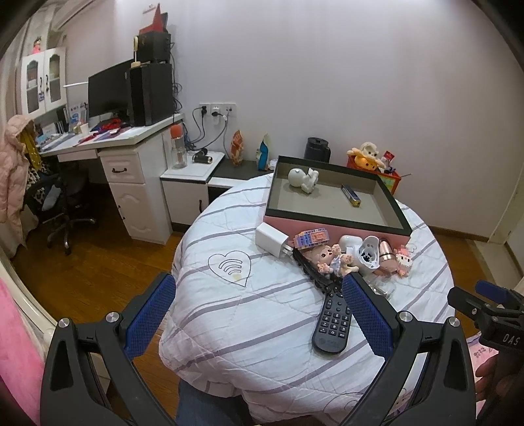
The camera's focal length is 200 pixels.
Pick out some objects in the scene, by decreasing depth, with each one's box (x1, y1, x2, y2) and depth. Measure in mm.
black electric kettle: [304, 137, 331, 163]; 1100 mm
white bear figurine: [288, 168, 319, 194]; 455 mm
shallow rectangular box: [264, 156, 412, 248]; 320 mm
white power adapter: [255, 222, 292, 258]; 307 mm
pink toy figurine: [395, 245, 412, 277]; 289 mm
rose gold cylinder: [379, 239, 396, 262]; 282 mm
pink toy figurine: [304, 244, 359, 277]; 279 mm
black remote control: [312, 284, 352, 354]; 201 mm

